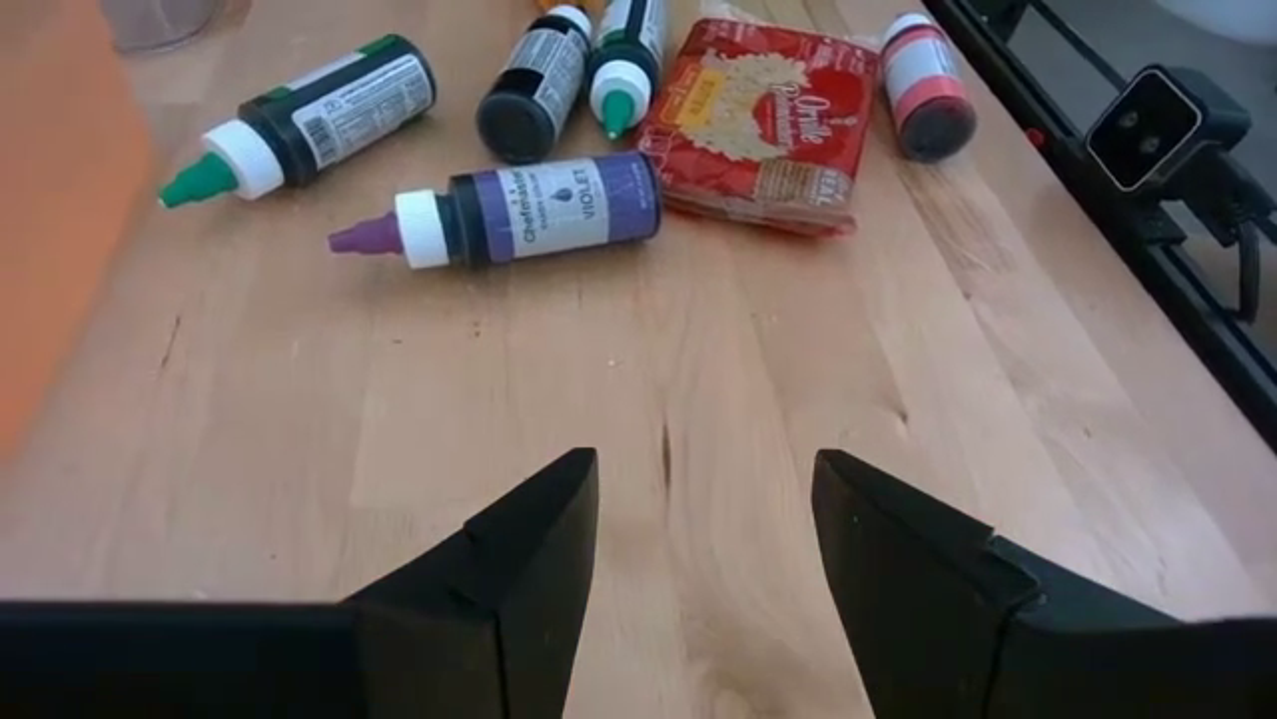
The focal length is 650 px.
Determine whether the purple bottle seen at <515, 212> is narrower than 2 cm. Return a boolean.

False

